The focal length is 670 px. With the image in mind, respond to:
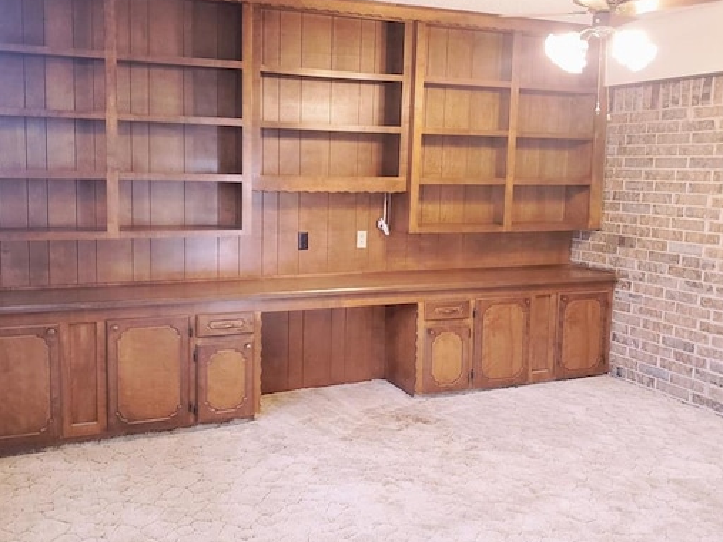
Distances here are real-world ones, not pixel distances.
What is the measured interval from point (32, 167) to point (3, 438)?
144cm

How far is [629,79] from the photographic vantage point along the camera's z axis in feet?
15.5

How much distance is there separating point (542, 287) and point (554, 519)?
196cm

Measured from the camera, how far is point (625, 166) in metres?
4.87

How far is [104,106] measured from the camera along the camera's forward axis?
3.62 meters

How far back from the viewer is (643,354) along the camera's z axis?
474 centimetres

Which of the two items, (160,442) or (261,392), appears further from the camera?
(261,392)

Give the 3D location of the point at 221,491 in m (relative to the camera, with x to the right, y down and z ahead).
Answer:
(-0.64, 1.01, 3.08)

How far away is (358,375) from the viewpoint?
185 inches

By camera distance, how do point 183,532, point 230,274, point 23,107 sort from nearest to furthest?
1. point 183,532
2. point 23,107
3. point 230,274

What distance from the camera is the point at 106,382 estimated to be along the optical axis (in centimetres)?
352

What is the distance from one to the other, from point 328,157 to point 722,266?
2547mm

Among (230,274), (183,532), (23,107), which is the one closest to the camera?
(183,532)

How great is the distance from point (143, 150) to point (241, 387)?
1.49 metres

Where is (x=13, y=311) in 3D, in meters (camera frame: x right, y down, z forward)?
(-1.72, 0.20, 3.27)

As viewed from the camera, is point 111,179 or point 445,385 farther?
point 445,385

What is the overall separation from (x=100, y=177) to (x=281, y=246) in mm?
1229

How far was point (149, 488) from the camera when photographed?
3.08m

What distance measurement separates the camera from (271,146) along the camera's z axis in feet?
13.8

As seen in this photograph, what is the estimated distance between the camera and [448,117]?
466cm

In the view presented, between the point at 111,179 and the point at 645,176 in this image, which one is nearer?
the point at 111,179

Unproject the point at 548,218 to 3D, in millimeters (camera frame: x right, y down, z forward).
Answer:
(1421, -399, 5154)

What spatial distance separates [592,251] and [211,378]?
120 inches
